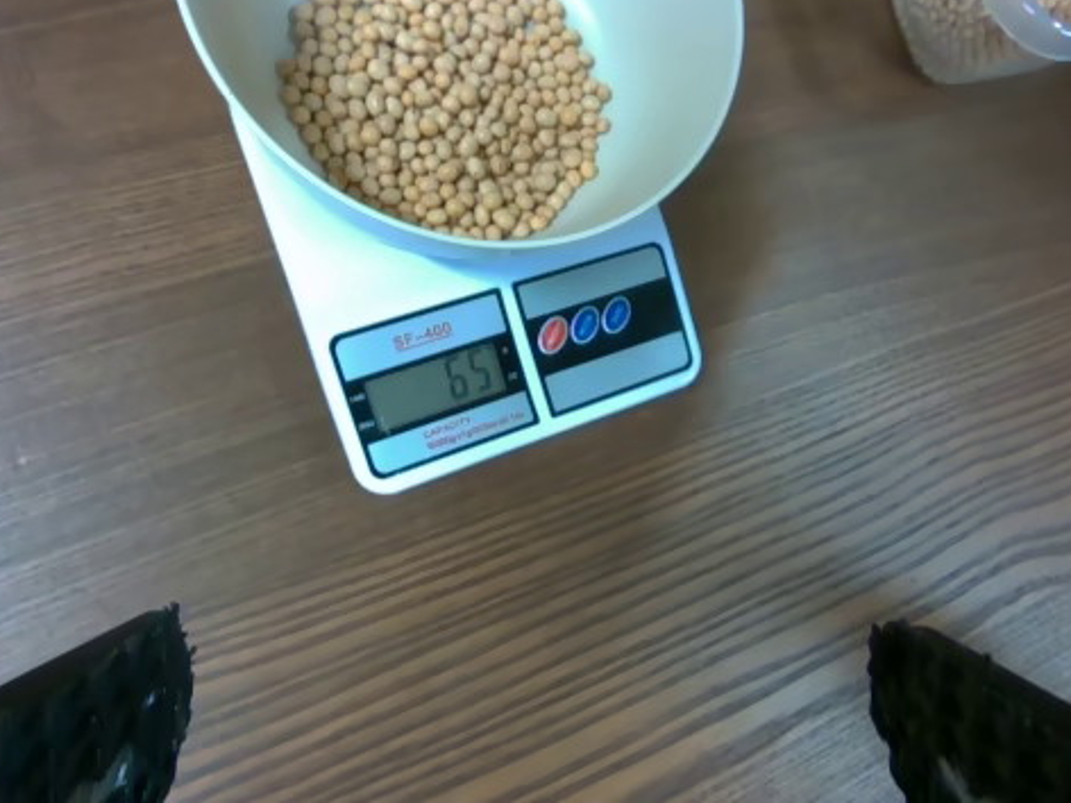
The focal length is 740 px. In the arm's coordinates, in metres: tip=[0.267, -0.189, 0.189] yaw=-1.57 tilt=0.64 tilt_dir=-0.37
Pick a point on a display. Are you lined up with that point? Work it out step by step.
Display: at (434, 384)
Going straight down, the gripper lands at: (409, 545)
Error right in the picture: about 0.005 m
Error up in the picture: about 0.062 m
Picture right, in the arm's axes = (cos(yaw), sin(yaw)) = (cos(-1.57), sin(-1.57)) = (0.001, -1.000)
Picture up, in the arm's axes = (-sin(yaw), cos(yaw)) = (1.000, 0.001)
Move = error right * picture right + error up * picture up = 0.005 * (0.001, -1.000) + 0.062 * (1.000, 0.001) = (0.062, -0.005) m
New position = tip + move = (0.267, -0.189) + (0.062, -0.005) = (0.329, -0.194) m
Distance to move = sqrt(0.062^2 + (-0.005)^2) = 0.062 m
Lined up (within 0.02 m)? 0.062 >= 0.02, so no
